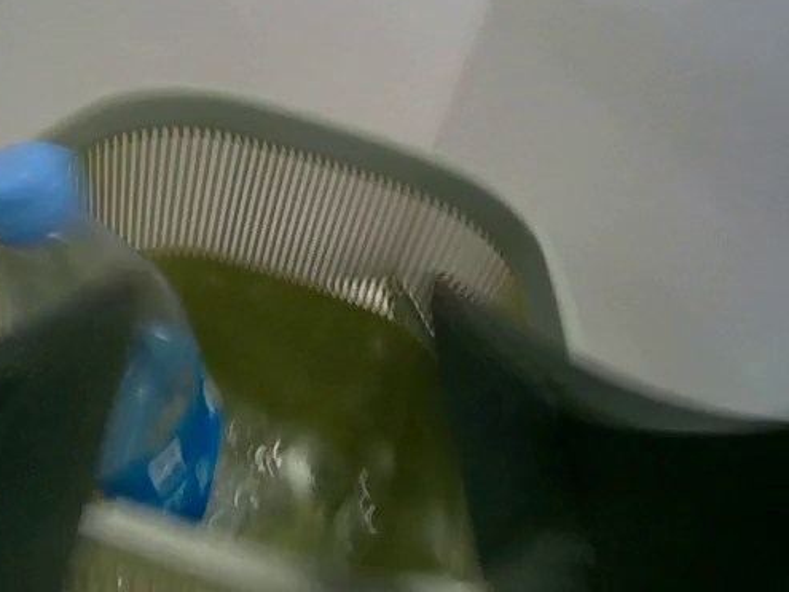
Prompt: Would moving the gripper 40 cm in its pointing direction leave it still before the bin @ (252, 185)?
Response: no

Prompt: Exercise: find the lateral displacement from the fingertips to the bin. Use a full sentence.
Response: The lateral shift required before the jaws line up with the bin is 2.8 cm left.

